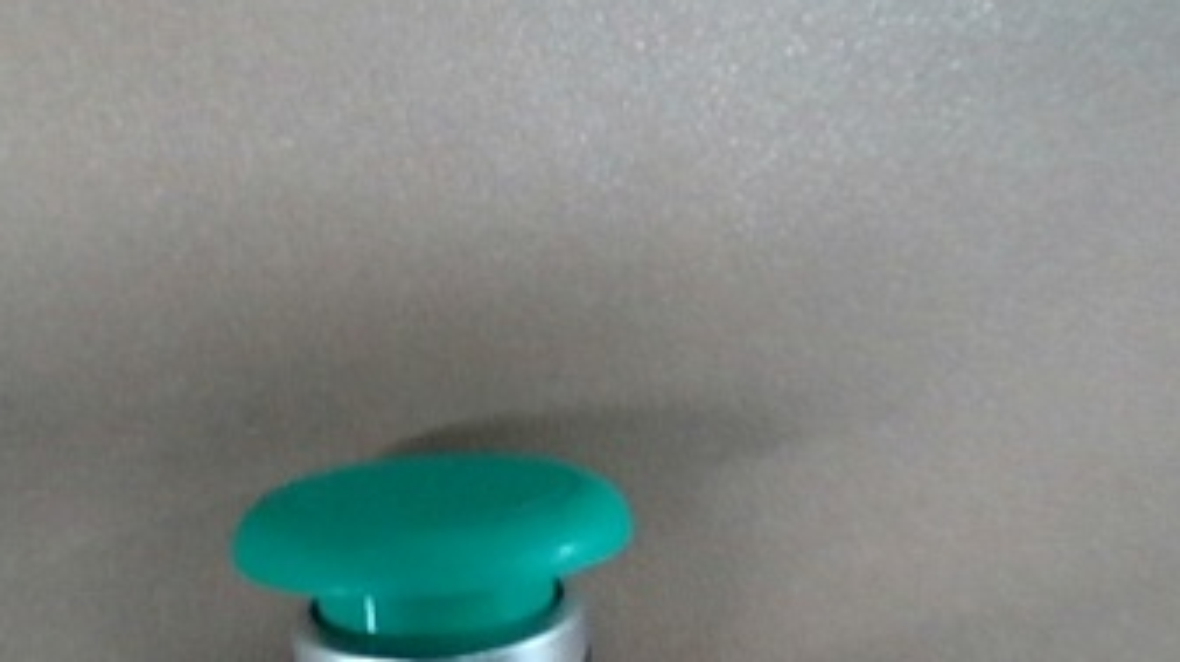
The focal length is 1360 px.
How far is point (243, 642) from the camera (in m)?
0.150
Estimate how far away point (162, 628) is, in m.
0.149
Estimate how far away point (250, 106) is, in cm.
13.9
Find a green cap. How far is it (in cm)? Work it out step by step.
Location: (421, 551)
Edge pixels: (232, 553), (618, 553)
Apparent size = 618 - 232 = 386 px
Physical size: about 3.7 cm
Distance = focal length * physical size / apparent size = 1360 * 3.7 / 386 = 13.0 cm
